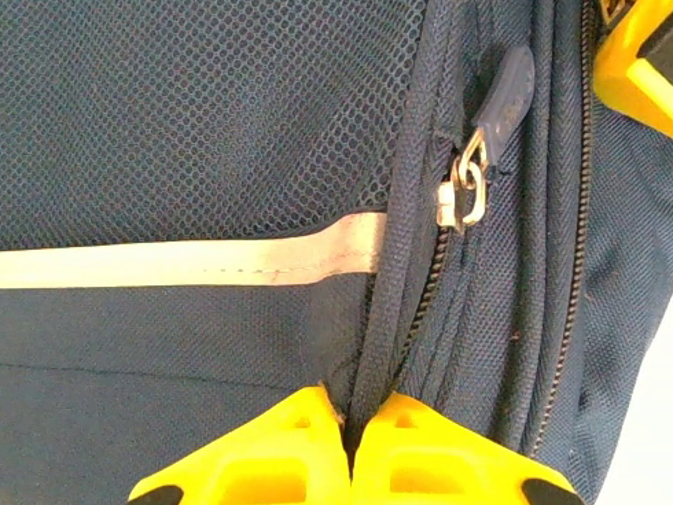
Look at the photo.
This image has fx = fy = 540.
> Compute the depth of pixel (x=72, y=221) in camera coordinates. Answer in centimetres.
It's roughly 11.9 centimetres from the lens.
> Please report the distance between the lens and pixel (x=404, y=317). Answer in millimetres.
87 millimetres or so.
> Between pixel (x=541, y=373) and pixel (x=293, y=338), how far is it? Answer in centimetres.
Around 5.0 centimetres.
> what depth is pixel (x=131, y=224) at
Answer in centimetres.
11.2 centimetres from the camera.
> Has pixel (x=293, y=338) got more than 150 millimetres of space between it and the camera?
No
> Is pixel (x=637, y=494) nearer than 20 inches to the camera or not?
Yes
